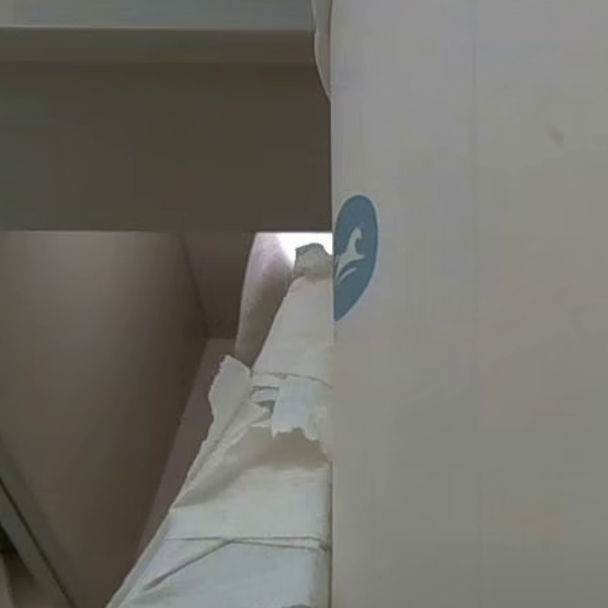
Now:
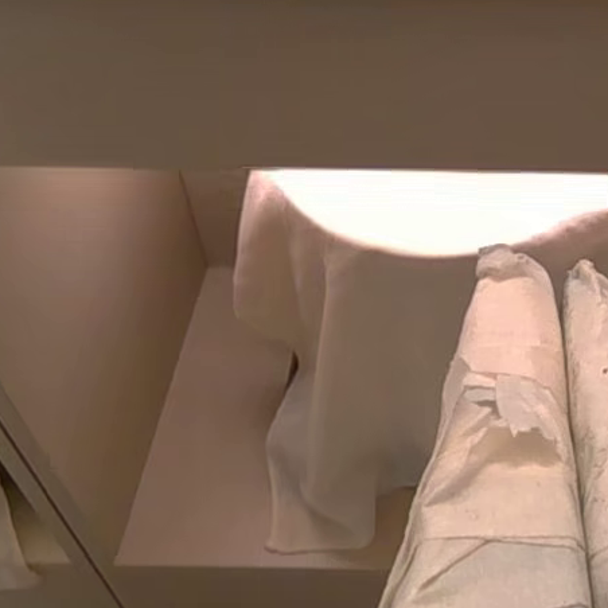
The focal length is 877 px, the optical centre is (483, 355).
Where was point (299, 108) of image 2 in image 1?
[304, 173]
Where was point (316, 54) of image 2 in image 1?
[321, 122]
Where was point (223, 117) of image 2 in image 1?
[232, 182]
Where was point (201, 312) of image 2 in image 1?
[202, 381]
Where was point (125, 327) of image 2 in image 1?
[128, 394]
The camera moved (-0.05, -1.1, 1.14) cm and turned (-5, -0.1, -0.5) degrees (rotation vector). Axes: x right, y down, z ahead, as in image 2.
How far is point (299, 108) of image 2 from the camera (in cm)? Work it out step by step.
Match in image 1: (304, 173)
Lens distortion: small
Without the rotation = (304, 173) rotated by (5, 0.1, 0.5) degrees = (304, 90)
Shift in y = 90 - 108 = -18 px
Pixels from centre = 90 - 355 = -265 px
Depth = (focal length * move down - pixels from centre * move ahead) / shift = (877 * (-1.1) - (-265) * 1.14) / (-18) = (-964.7 - (-302.1)) / (-18) = -662.6 / (-18) = 36.8 cm
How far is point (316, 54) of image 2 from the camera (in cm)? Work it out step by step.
Match in image 1: (321, 122)
Lens distortion: small
Without the rotation = (321, 122) rotated by (5, 0.1, 0.5) degrees = (321, 37)
Shift in y = 37 - 54 = -17 px
Pixels from centre = 37 - 355 = -318 px
Depth = (focal length * move down - pixels from centre * move ahead) / shift = (877 * (-1.1) - (-318) * 1.14) / (-17) = (-964.7 - (-362.52)) / (-17) = -602.18 / (-17) = 35.4 cm
